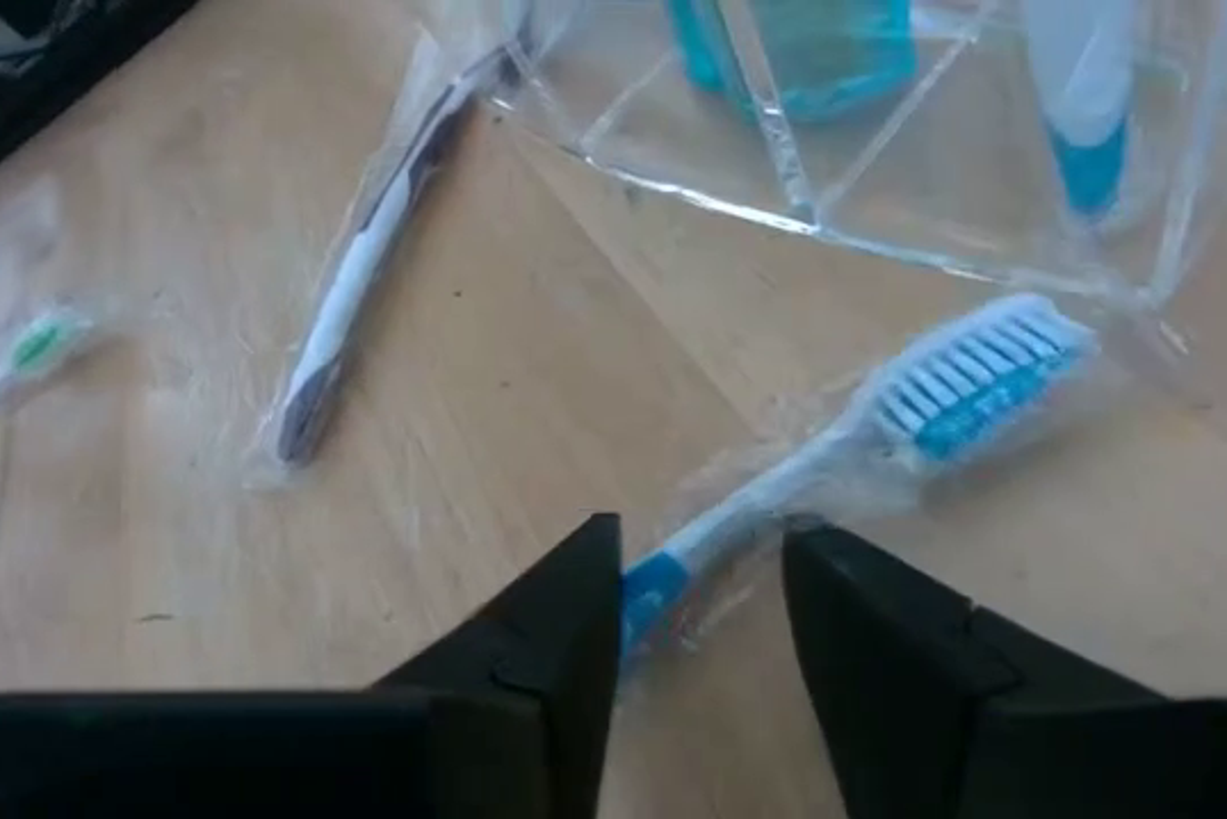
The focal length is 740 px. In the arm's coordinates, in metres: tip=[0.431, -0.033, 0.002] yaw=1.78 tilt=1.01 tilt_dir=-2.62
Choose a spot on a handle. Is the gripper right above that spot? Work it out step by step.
Handle: pixel (662, 587)
Going straight down, the gripper lands at: (703, 543)
Error right in the image ≈ -0.005 m
Error up in the image ≈ -0.006 m
Image right, in the arm's axes = (cos(yaw), sin(yaw)) = (cos(1.78), sin(1.78)) = (-0.208, 0.978)
Image up, in the arm's axes = (-sin(yaw), cos(yaw)) = (-0.978, -0.208)
Move = error right × image right + error up × image up = -0.005 × (-0.208, 0.978) + (-0.006) × (-0.978, -0.208) = (0.007, -0.004) m
Target = tip + move = (0.431, -0.033) + (0.007, -0.004) = (0.438, -0.037) m
Length of the move = √(0.007² + (-0.004)²) = 0.008 m
Lined up (within 0.02 m)? 0.008 < 0.02, so yes
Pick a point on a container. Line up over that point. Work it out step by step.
Container: pixel (927, 138)
Going straight down, the gripper lands at: (703, 543)
Error right in the image ≈ 0.047 m
Error up in the image ≈ 0.072 m
Image right, in the arm's axes = (cos(yaw), sin(yaw)) = (cos(1.78), sin(1.78)) = (-0.208, 0.978)
Image up, in the arm's axes = (-sin(yaw), cos(yaw)) = (-0.978, -0.208)
Move = error right × image right + error up × image up = 0.047 × (-0.208, 0.978) + 0.072 × (-0.978, -0.208) = (-0.080, 0.031) m
Target = tip + move = (0.431, -0.033) + (-0.080, 0.031) = (0.351, -0.002) m
Length of the move = √((-0.080)² + 0.031²) = 0.086 m
Lined up before moving (within 0.02 m)? 0.086 ≥ 0.02, so no
